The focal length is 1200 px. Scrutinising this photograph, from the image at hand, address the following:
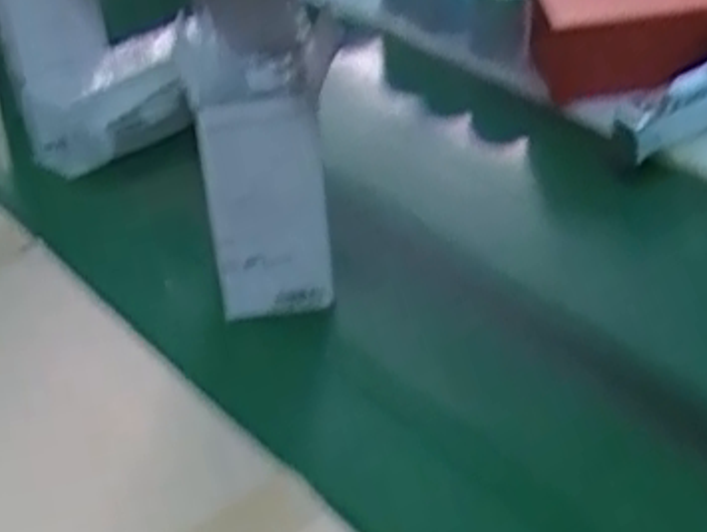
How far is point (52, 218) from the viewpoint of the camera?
1.103 meters

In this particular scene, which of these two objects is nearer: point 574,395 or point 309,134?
point 309,134

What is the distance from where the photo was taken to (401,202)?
1030 mm

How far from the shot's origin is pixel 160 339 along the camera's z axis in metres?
1.000

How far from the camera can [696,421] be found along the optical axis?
3.161 ft

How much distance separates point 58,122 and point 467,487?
455 mm

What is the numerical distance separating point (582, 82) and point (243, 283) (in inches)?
13.88

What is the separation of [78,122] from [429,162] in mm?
305

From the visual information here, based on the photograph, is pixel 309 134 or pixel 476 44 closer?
pixel 309 134

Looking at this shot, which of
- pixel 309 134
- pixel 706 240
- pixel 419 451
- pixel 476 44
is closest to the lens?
pixel 309 134

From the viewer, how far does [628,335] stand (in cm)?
96.0

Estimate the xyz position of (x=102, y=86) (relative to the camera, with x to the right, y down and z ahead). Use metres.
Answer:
(-0.202, -0.144, 0.952)

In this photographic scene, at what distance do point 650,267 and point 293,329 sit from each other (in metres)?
0.291

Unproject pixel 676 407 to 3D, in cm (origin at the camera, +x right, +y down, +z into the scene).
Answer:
(25.2, 11.0, 95.9)

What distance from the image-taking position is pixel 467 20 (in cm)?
111.2

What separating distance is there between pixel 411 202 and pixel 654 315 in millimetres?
220

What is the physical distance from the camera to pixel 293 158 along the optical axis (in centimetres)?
75.8

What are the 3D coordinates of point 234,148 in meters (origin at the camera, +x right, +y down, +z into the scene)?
(-0.074, -0.072, 0.735)

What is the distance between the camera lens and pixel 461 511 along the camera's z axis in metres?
1.010

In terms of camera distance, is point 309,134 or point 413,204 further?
point 413,204

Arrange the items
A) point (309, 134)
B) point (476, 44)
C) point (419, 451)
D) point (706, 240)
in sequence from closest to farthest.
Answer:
point (309, 134), point (706, 240), point (419, 451), point (476, 44)

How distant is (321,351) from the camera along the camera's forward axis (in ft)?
3.344

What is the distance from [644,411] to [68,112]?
52.6cm
